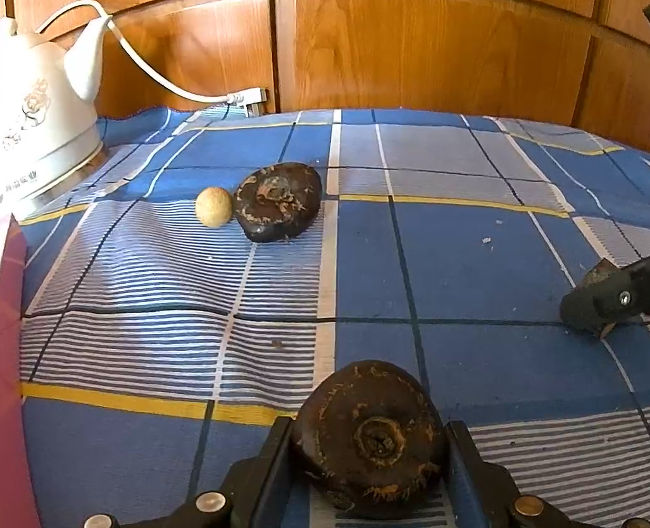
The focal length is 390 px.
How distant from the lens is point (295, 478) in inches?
4.07

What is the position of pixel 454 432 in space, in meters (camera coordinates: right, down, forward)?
(0.035, 0.045, 0.094)

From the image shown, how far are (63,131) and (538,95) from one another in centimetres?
51.9

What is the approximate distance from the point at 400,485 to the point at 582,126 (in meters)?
0.54

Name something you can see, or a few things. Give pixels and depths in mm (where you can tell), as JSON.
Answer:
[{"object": "dark brown round water chestnut", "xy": [369, 449]}, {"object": "blue checked cloth", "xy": [472, 265], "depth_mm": 189}, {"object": "wooden panelled wall", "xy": [435, 0], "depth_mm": 353}, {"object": "white electric kettle", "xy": [26, 127]}, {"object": "small beige round fruit", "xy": [213, 205], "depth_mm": 208}]

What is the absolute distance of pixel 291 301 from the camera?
6.65 inches

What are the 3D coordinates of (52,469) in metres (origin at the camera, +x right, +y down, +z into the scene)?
(-0.102, 0.067, 0.100)

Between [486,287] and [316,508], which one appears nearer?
[316,508]

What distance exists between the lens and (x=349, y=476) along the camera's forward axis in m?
0.08

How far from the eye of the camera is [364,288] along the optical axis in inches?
6.95

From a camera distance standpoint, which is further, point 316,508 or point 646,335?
point 646,335

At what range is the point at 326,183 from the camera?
10.30 inches

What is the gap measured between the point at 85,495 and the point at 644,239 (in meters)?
0.35

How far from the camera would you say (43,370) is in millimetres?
136

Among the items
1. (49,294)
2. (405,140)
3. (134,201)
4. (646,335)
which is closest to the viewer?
(646,335)

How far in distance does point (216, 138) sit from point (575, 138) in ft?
1.29

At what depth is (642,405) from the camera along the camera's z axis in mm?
113

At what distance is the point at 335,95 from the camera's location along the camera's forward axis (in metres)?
0.43
